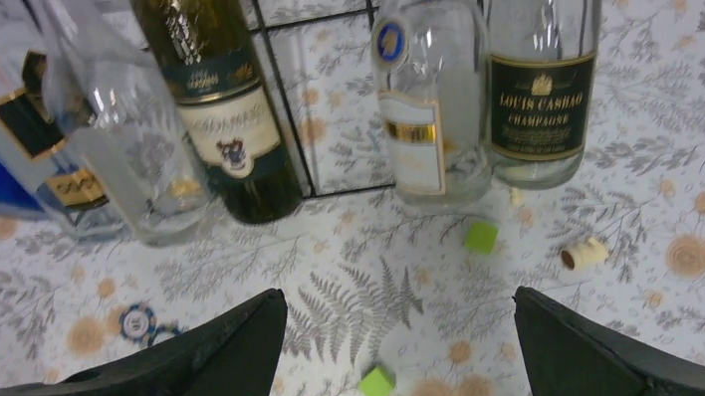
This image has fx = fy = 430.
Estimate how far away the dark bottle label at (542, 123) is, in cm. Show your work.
Physical size ≈ 7.6 cm
Edges: (542, 62), (542, 159)
Apparent size = 159 - 62 = 97 px
Distance = focal length * physical size / apparent size = 430 * 7.6 / 97 = 33.7 cm
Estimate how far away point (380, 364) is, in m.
0.42
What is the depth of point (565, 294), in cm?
41.1
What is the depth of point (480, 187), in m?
0.36
